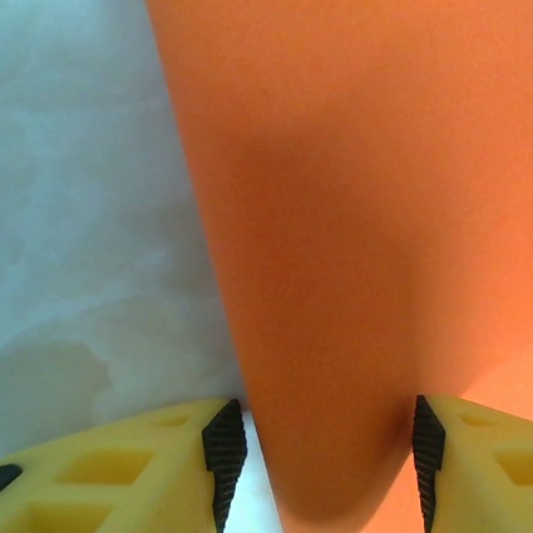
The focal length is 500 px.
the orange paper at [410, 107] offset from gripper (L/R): 1.4 centimeters right
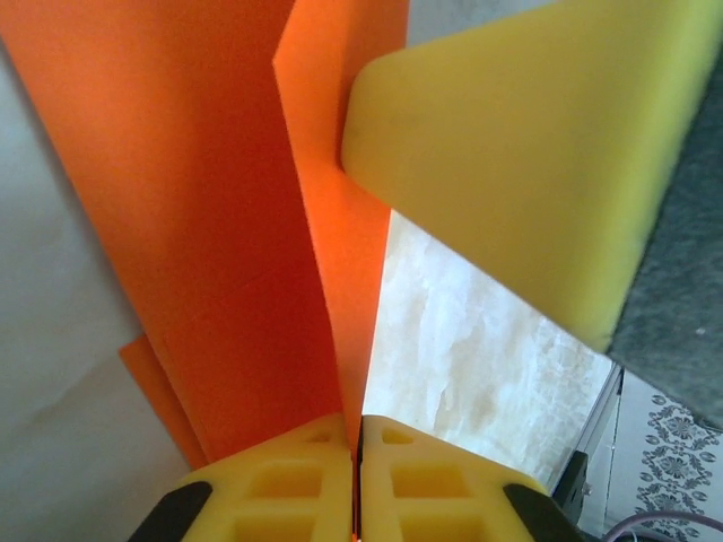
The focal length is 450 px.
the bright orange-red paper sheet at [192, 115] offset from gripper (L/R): 2.7 centimeters left
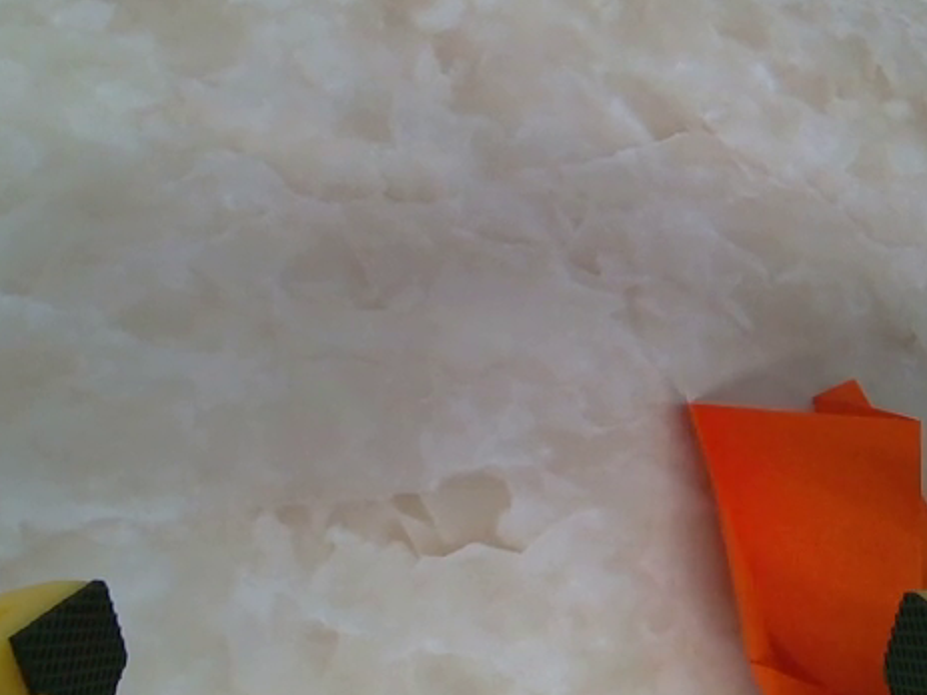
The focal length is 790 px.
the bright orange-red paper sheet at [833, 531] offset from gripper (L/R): 11.1 centimeters right
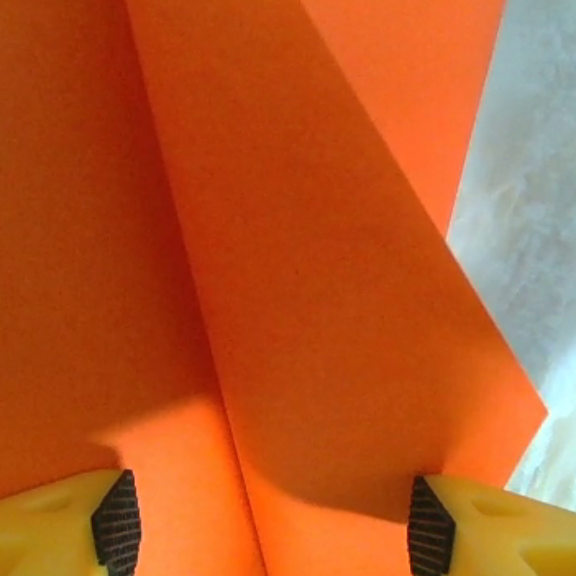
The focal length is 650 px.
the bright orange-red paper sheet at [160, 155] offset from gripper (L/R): 1.4 centimeters left
